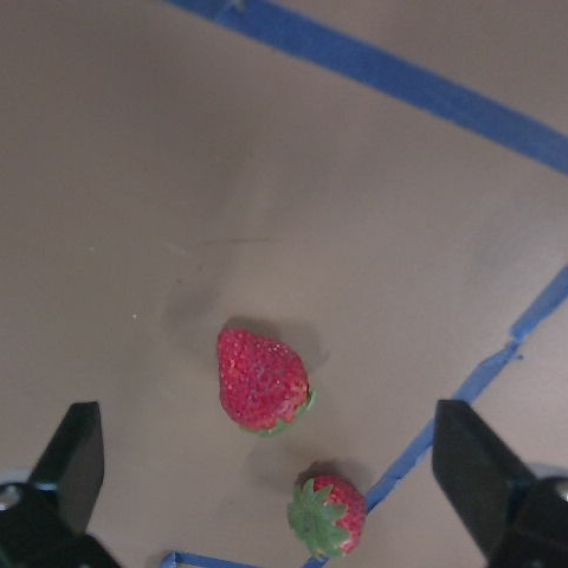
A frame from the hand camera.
Query: Jaw opening for the strawberry located at 265,393? Tell me briefly.
Result: About 1.1 inches across.
